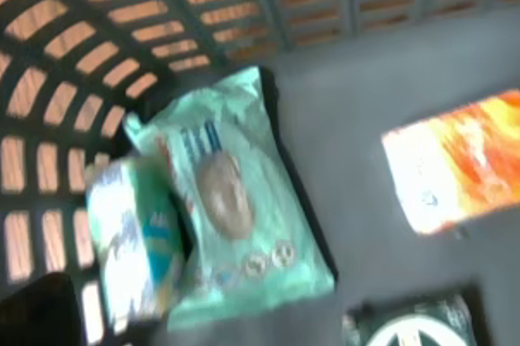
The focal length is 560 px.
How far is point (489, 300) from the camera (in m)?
0.291
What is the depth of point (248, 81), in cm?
30.2
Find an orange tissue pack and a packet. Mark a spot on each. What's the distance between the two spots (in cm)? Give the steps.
Orange tissue pack: at (470, 166), depth ~ 28.5 cm
Packet: at (257, 269), depth ~ 27.7 cm
Difference in the image plane ~ 11.9 cm
Depth difference = 28.5 - 27.7 = 0.8 cm
Straight-line distance = sqrt(difference in the image plane**2 + depth difference**2) = sqrt(11.9**2 + 0.8**2) = 11.9 cm
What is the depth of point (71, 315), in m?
0.097
